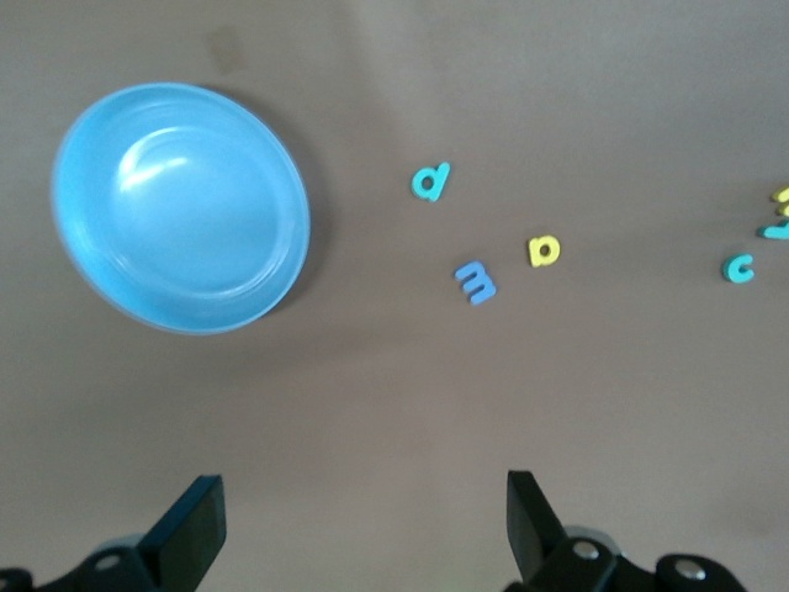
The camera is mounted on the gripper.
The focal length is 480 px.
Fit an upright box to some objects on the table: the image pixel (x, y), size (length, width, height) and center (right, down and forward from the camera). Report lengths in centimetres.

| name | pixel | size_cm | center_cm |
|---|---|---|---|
| blue plate | [176, 204] | [19.4, 19.3, 2.6] | [-16.9, -6.5, 39.1] |

